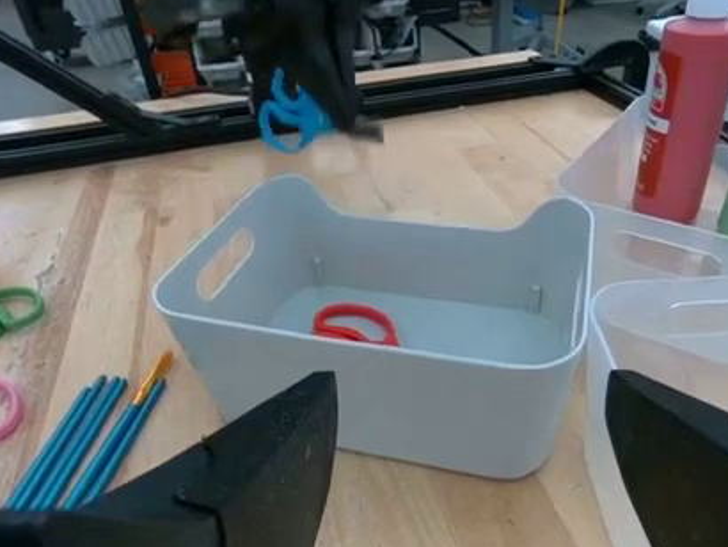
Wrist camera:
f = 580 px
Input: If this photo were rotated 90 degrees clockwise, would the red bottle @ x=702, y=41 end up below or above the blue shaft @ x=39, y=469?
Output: Below
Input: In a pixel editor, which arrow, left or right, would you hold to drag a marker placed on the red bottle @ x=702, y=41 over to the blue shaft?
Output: Left
